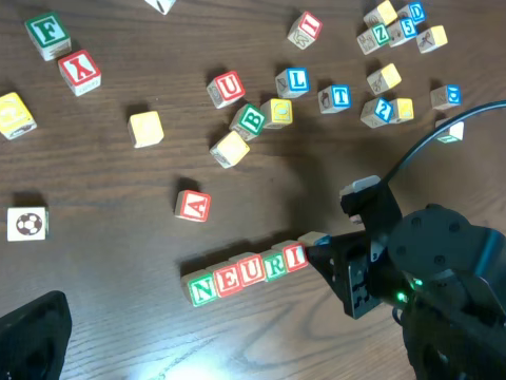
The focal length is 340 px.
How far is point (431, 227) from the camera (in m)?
0.253
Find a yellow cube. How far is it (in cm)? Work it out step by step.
Position in the image: (144, 128)
Opposite edges: (142, 113), (149, 145)
Span in the image = √((149 − 142)² + (145 − 113)²) = 33 px
Real span ≈ 3.4 cm
Distance = focal length × real span / span in the image = 340 × 3.4 / 33 = 35.0 cm
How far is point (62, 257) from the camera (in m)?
0.353
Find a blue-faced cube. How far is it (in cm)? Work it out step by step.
Position in the image: (334, 98)
Opposite edges: (318, 101), (351, 95)
Span in the image = √((351 − 318)² + (101 − 95)²) = 34 px
Real span ≈ 4.5 cm
Distance = focal length × real span / span in the image = 340 × 4.5 / 34 = 45.0 cm
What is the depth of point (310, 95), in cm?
48.3
